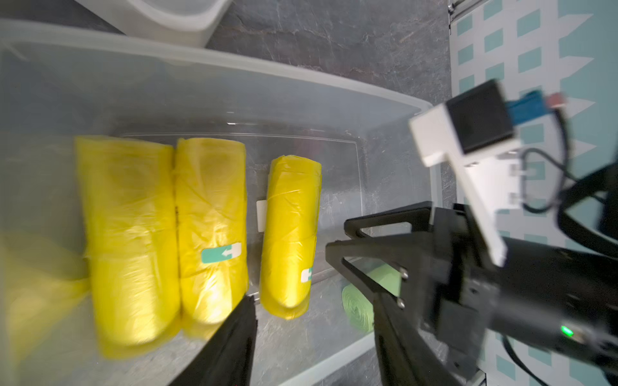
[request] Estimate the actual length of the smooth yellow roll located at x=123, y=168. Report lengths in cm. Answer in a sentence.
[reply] My estimate is 12.4 cm.
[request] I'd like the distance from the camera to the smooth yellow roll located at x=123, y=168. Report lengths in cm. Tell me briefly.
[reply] Roughly 12.9 cm from the viewpoint.
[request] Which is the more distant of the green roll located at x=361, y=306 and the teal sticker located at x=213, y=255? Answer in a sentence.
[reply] The green roll is deeper.
